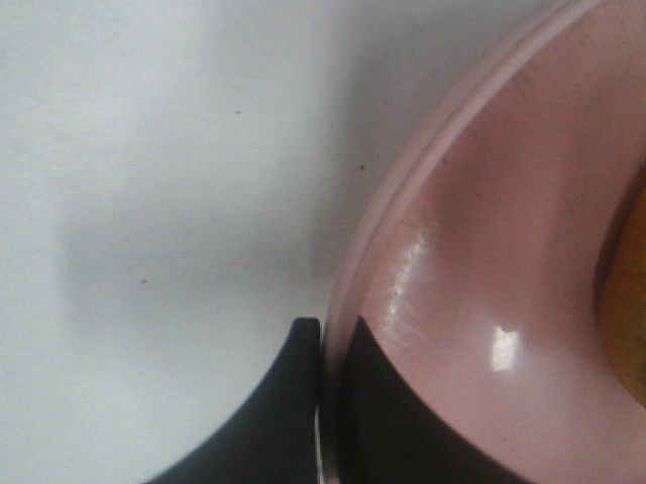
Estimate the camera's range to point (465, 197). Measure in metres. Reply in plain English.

I'd estimate 0.122 m.

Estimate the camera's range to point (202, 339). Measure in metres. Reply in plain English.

I'd estimate 0.143 m.

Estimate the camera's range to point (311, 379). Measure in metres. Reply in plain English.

I'd estimate 0.088 m.

